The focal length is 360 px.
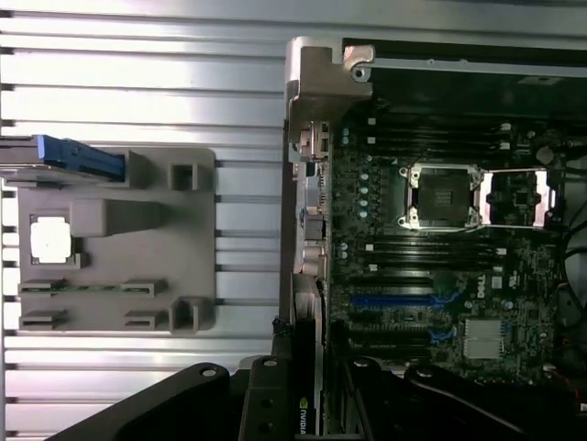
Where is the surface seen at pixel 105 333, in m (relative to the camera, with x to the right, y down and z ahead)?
(-0.217, 0.126, 0.417)

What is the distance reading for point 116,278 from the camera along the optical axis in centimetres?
40.9

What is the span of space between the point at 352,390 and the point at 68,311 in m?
0.42

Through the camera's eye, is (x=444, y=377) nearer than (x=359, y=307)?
Yes

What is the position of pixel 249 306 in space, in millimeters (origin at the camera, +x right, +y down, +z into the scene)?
(-51, 95, 421)

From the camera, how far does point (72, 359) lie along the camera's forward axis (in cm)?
41.7

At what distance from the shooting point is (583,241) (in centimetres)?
42.3

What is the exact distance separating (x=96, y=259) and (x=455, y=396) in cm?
41.2

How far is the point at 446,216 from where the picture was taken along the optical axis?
40.2cm

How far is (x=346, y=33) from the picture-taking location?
409mm

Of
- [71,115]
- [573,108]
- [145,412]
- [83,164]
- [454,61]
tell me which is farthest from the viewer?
[71,115]

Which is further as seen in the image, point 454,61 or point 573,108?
point 573,108

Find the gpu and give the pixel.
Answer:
(307, 408)

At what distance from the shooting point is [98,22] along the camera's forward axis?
0.40m

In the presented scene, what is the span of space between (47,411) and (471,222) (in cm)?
53.5

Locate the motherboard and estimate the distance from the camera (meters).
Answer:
(440,249), 0.404 meters

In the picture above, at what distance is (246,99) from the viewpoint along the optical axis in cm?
41.1

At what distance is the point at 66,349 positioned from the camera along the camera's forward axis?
41.6 cm

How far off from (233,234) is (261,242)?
0.111 feet
